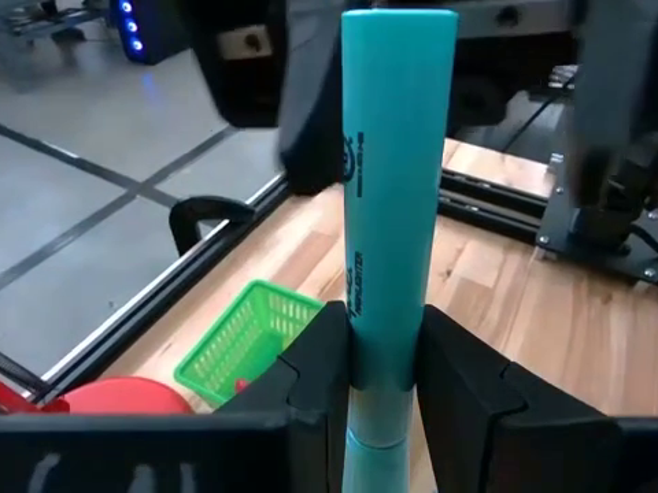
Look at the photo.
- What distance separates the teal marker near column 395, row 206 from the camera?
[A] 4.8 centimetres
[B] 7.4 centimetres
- [B] 7.4 centimetres
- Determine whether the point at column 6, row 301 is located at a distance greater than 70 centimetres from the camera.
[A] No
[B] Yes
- [B] Yes
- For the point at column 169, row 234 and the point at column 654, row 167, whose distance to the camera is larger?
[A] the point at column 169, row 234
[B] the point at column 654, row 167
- [A] the point at column 169, row 234
